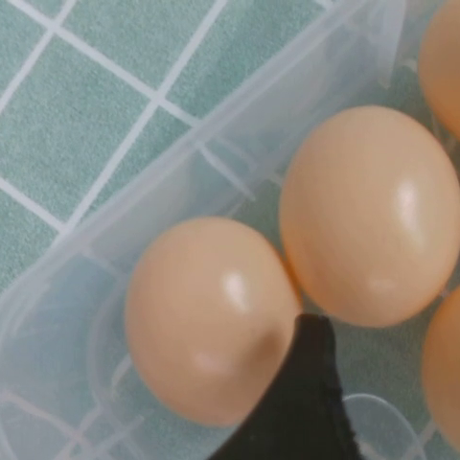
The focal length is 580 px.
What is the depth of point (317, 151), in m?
0.138
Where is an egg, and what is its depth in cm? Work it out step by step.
Position in the image: (372, 201)
Edge pixels: (371, 106), (371, 326)
Apparent size = 326 − 106 = 220 px
Real size ≈ 5.3 cm
Distance = focal length × real size / apparent size = 580 × 5.3 / 220 = 14.0 cm
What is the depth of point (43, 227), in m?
0.190
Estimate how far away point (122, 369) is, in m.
0.182
